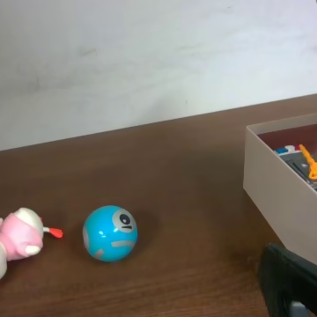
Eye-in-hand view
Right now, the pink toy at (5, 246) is 268 millimetres from the gripper tips.
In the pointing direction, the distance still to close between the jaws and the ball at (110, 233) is 154 millimetres.
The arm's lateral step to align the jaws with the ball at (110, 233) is 14 millimetres left.
